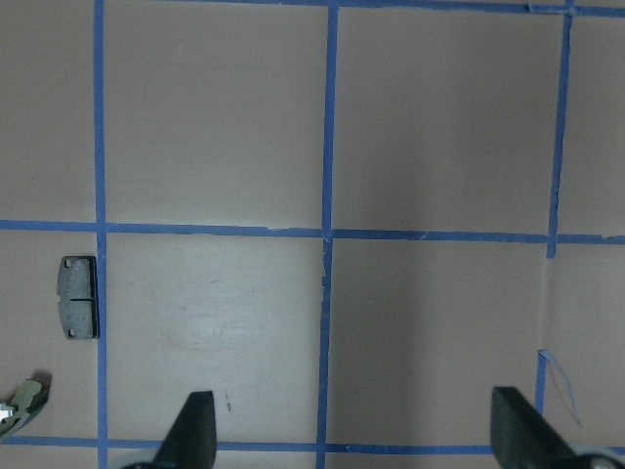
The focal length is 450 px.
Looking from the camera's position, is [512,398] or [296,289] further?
[296,289]

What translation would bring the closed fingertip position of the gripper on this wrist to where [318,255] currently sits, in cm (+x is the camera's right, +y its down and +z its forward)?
(-0.8, -3.7, 32.5)

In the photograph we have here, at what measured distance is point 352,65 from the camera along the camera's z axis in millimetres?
470

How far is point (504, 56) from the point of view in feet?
1.545

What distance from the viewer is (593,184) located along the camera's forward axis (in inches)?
19.03

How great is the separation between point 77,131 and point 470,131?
16.16 inches

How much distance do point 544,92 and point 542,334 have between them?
26.0 centimetres

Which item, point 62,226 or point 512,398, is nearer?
point 512,398

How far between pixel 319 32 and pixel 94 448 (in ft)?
1.676

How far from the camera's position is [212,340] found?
1.612 feet

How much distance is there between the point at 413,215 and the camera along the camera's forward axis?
0.483 meters

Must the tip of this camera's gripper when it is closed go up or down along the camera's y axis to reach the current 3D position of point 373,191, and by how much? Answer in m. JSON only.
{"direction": "up", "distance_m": 0.106}

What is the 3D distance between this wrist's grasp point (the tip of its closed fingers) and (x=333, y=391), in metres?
0.356

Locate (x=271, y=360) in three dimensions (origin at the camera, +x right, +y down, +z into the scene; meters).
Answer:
(-0.047, 0.135, 0.494)

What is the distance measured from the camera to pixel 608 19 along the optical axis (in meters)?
0.469

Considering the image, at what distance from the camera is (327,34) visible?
18.38 inches

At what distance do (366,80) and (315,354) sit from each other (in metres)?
0.296

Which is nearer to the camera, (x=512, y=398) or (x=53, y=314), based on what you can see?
(x=512, y=398)

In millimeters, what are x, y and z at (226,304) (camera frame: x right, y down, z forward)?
(-96, 73, 488)

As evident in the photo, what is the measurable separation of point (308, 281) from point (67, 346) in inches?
10.59

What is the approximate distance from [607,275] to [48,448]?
25.33 inches

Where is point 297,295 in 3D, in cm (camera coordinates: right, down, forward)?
(-1.9, 6.4, 48.9)

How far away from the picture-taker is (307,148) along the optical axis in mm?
476

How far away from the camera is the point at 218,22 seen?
46.4cm

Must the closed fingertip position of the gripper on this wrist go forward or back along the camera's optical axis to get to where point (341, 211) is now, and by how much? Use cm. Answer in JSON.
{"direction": "forward", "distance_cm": 32.2}
